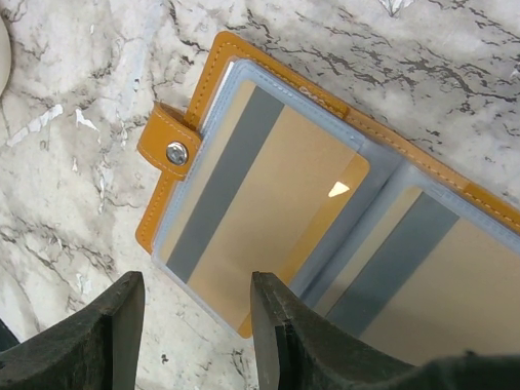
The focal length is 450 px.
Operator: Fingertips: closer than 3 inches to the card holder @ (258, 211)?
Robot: Yes
